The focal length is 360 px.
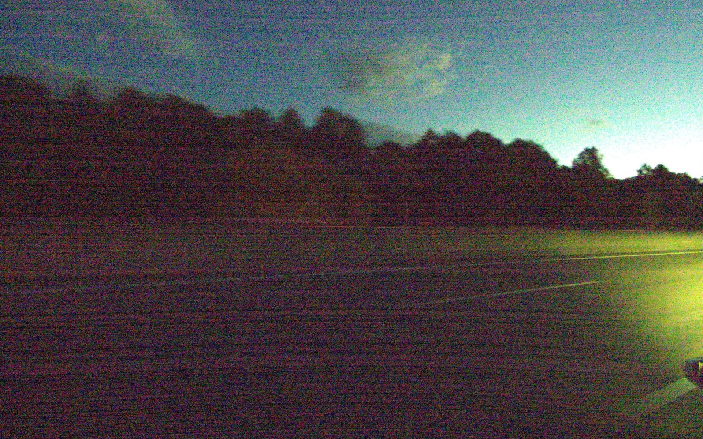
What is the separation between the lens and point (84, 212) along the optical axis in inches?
1824

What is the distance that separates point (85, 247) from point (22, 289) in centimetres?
143

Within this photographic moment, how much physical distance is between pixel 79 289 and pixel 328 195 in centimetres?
3332

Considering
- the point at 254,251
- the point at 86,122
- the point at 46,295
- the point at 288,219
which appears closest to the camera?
the point at 46,295

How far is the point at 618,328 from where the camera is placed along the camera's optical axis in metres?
5.30

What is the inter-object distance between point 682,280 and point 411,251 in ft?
25.3

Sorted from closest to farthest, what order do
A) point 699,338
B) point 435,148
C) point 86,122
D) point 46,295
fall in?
point 699,338 → point 46,295 → point 86,122 → point 435,148

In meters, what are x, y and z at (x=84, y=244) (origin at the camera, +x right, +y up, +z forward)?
(-5.96, -0.47, 7.97)

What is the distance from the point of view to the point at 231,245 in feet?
31.2

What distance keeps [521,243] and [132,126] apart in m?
49.4

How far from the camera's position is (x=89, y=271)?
789 cm

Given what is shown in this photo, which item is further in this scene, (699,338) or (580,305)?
(580,305)

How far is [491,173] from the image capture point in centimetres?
7510

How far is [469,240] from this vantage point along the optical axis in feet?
46.4

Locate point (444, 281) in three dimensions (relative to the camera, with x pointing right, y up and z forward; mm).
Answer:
(2225, -1409, 8867)

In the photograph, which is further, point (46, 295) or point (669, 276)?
point (669, 276)

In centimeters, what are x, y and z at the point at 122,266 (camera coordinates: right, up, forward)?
(-531, -98, 825)

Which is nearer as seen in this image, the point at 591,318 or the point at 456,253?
the point at 591,318

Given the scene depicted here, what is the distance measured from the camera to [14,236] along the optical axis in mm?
7342

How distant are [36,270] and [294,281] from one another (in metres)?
5.27

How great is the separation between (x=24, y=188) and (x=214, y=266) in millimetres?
47053

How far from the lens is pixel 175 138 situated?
47581mm

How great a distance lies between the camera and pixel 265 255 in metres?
9.99
